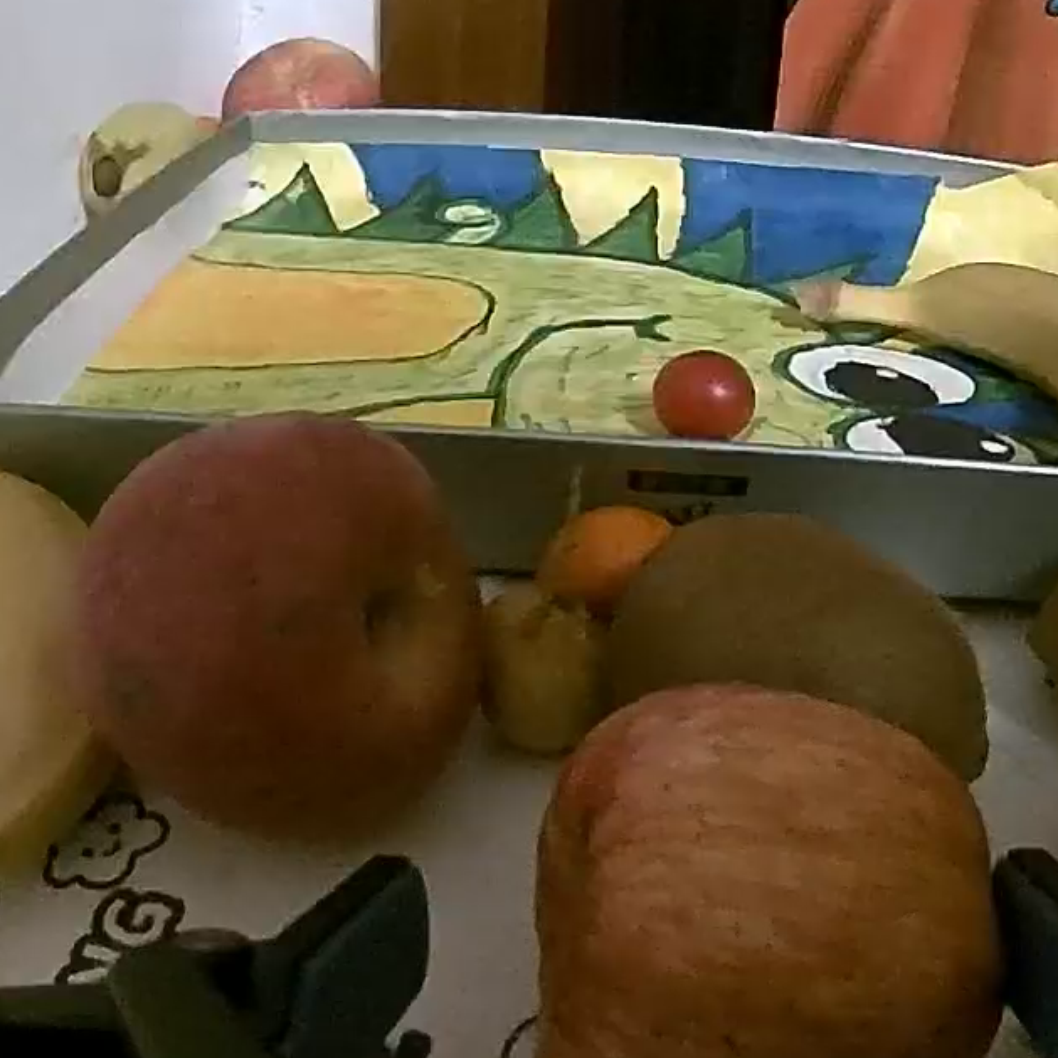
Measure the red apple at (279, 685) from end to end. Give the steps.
Actual span ≈ 6.4 cm
Edge pixels: (279, 416), (279, 835)
Span in pixels = 835 - 416 = 419 px
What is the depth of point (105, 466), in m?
0.247
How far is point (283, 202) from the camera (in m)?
0.446
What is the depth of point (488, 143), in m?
0.458
